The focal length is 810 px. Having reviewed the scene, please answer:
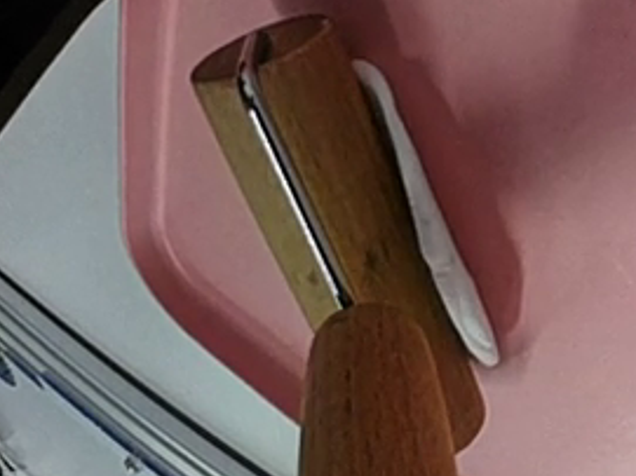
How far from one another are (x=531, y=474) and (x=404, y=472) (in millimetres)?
130

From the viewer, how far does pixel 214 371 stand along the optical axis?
0.33 meters

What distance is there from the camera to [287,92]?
13.9cm

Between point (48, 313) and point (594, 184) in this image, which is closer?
point (594, 184)

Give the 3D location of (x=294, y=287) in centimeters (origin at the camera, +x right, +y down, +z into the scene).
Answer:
(-0.5, 1.0, 16.3)

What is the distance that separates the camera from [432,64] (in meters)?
0.15

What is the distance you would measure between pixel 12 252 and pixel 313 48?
1.082 feet

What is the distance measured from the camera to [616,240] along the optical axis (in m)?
0.15

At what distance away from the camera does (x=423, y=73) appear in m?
0.15

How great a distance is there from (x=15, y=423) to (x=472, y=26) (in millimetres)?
687

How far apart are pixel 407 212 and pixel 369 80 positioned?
0.088ft

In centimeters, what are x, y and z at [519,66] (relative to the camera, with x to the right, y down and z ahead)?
(3.6, -3.0, 13.8)

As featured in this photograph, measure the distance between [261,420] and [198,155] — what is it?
14.4cm

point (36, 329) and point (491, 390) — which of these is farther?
point (36, 329)

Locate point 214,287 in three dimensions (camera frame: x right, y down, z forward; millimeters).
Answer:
(-35, 17, 272)

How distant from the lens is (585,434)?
193 millimetres

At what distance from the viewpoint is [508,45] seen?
0.450ft

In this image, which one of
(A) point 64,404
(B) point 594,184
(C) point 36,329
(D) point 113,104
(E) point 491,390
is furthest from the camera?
(A) point 64,404

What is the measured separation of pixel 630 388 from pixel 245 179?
0.10 metres

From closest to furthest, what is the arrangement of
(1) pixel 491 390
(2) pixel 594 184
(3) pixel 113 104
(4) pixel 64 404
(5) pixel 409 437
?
(5) pixel 409 437 → (2) pixel 594 184 → (1) pixel 491 390 → (3) pixel 113 104 → (4) pixel 64 404

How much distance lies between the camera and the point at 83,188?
0.987 feet

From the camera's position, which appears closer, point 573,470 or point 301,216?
point 301,216

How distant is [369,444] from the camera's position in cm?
11.3
